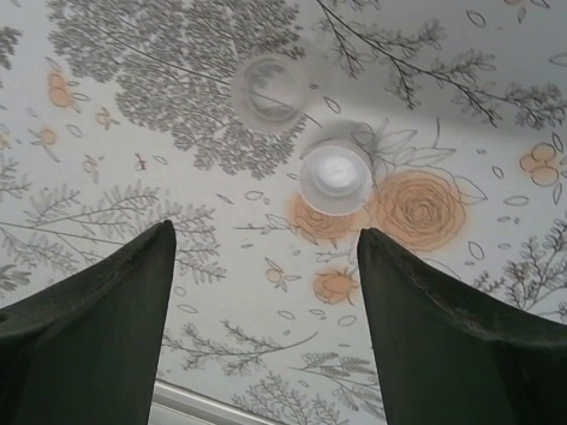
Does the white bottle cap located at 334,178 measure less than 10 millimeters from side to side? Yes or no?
no
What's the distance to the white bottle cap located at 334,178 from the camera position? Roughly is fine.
I'd estimate 202 millimeters.
